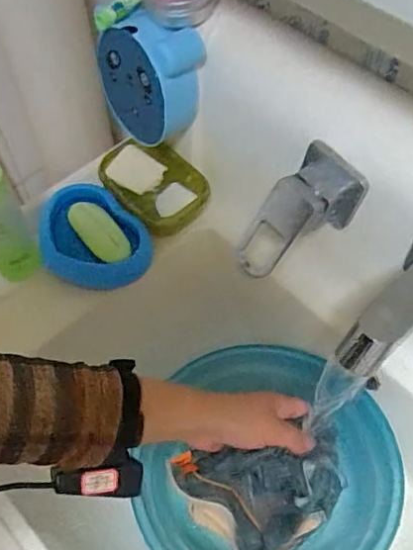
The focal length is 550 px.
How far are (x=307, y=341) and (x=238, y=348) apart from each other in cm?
7.3

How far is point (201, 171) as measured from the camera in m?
0.637

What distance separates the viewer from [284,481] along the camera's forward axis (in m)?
0.463

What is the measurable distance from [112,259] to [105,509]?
9.82 inches

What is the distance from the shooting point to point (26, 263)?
1.840 ft

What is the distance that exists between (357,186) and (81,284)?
0.954 feet

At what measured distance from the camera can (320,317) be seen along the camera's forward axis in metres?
0.566

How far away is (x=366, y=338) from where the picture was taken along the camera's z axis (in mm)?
388

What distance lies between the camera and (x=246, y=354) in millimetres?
587

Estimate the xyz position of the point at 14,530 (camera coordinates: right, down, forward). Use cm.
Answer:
(-16.0, 21.4, 43.1)

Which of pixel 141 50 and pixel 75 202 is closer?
pixel 141 50

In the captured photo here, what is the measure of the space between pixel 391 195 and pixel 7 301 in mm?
397

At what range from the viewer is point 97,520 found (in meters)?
0.505

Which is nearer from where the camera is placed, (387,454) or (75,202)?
(387,454)

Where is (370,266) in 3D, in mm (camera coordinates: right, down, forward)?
(156, -4, 531)

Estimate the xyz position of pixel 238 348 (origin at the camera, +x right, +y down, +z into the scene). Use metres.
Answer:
(0.033, 0.083, 0.586)

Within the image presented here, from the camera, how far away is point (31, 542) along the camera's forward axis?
0.429 meters

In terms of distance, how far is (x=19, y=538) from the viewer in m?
0.429

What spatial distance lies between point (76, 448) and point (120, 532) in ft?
0.584
